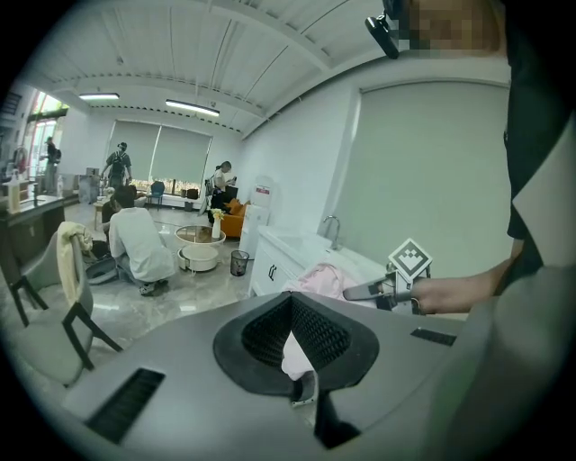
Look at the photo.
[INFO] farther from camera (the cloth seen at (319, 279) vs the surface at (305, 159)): surface at (305, 159)
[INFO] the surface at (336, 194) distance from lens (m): 1.34
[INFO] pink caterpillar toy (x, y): not in the image
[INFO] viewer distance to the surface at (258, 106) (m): 2.40
